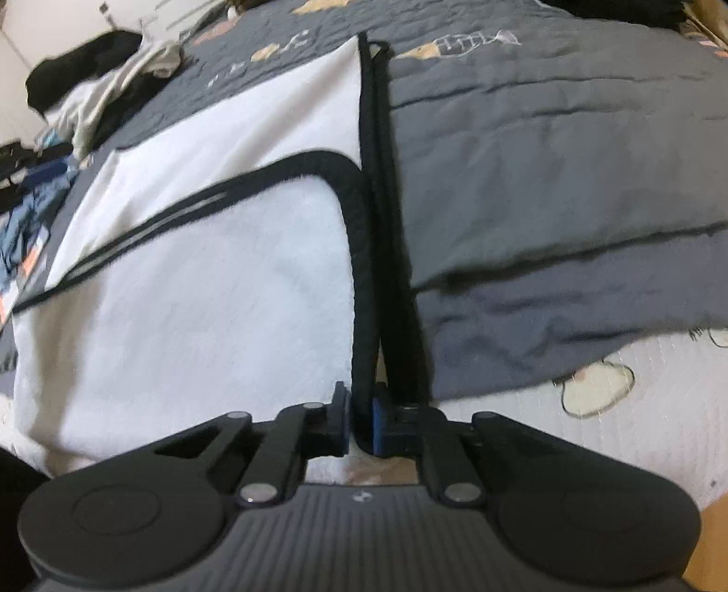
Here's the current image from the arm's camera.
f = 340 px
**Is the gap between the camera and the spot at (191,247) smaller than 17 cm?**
Nope

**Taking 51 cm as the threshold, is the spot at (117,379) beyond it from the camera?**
Nope

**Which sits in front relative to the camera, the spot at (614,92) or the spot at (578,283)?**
The spot at (578,283)

